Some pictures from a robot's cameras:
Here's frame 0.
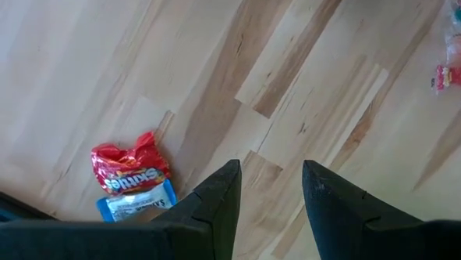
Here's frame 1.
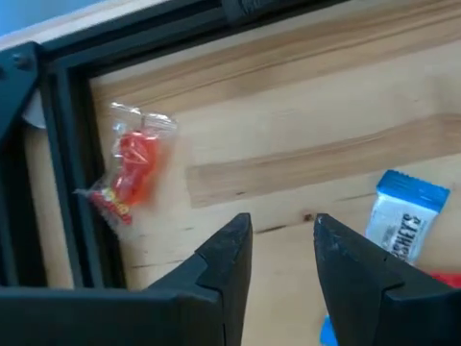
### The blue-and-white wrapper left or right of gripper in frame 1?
right

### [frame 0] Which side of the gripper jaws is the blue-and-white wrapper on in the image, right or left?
left

